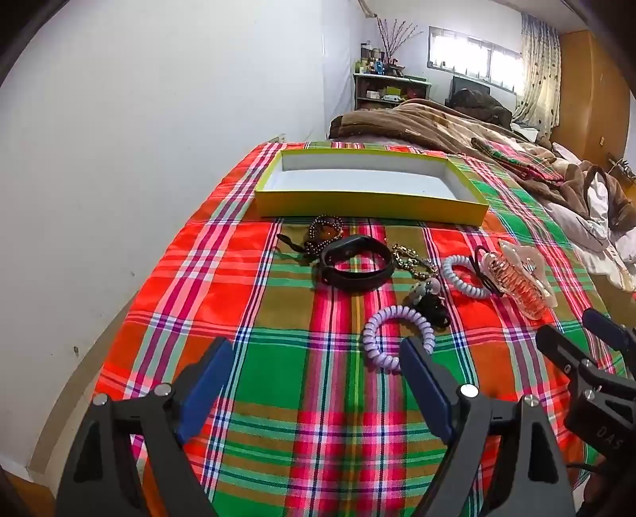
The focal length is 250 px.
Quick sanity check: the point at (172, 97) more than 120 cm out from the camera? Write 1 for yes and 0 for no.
0
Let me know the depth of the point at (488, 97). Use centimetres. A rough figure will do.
Looks like 144 cm.
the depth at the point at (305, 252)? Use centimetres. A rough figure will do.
Roughly 22 cm.
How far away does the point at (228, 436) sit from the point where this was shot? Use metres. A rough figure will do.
Roughly 0.12 m from the viewpoint.
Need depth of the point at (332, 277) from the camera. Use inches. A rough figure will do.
It's roughly 8 in from the lens.
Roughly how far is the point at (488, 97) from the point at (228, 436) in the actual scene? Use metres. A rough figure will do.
Looks like 2.83 m.
